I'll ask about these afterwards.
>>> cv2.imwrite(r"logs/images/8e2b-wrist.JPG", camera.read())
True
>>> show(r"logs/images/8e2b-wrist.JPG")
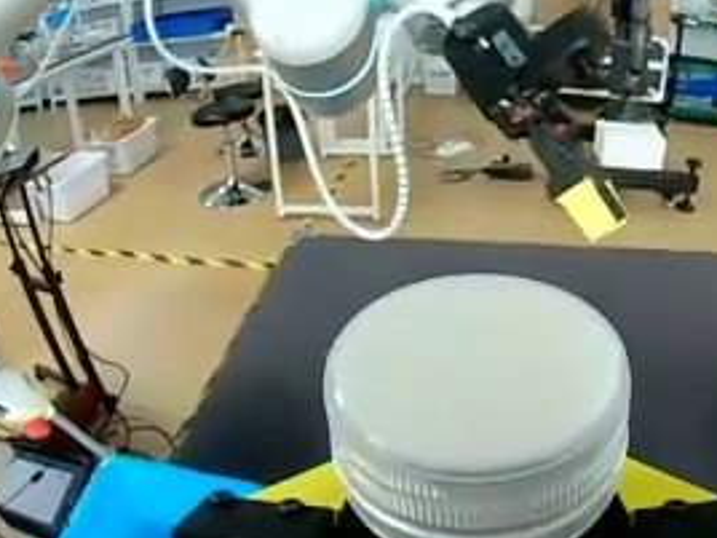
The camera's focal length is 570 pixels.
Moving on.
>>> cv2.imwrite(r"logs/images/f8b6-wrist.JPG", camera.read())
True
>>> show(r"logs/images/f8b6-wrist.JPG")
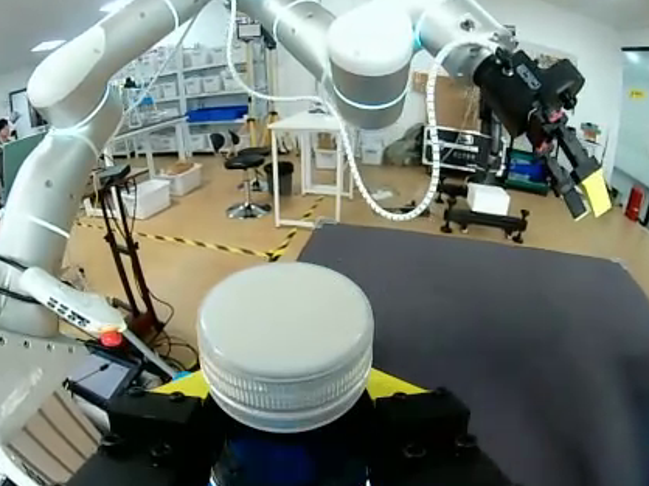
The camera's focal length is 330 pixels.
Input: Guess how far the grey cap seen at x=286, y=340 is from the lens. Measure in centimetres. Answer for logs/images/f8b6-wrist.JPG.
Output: about 7.1 centimeters
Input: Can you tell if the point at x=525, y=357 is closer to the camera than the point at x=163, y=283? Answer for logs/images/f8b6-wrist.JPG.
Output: yes
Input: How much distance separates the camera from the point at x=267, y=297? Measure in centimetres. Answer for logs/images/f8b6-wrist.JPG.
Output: about 8.2 centimeters
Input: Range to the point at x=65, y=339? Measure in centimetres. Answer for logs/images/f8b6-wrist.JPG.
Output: about 34.2 centimeters
